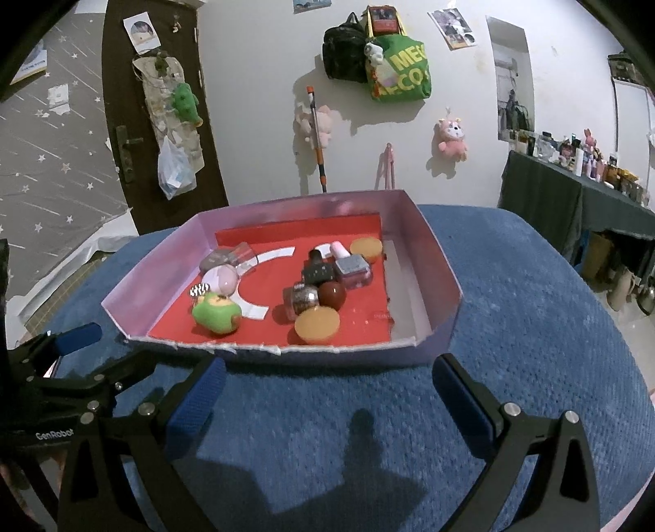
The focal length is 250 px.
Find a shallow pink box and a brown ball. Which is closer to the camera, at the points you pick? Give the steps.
Shallow pink box: at (442, 282), depth ≈ 17.0 cm
Brown ball: at (333, 294), depth ≈ 22.1 cm
Comparison: 17.0 < 22.1
Closer: shallow pink box
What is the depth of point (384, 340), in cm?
19.6
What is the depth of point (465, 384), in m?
0.078
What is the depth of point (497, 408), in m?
0.062
